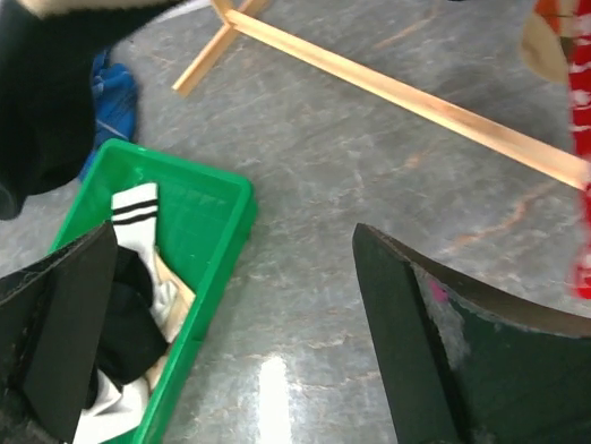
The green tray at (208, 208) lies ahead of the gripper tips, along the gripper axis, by 26 centimetres.
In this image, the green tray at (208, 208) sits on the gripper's left.
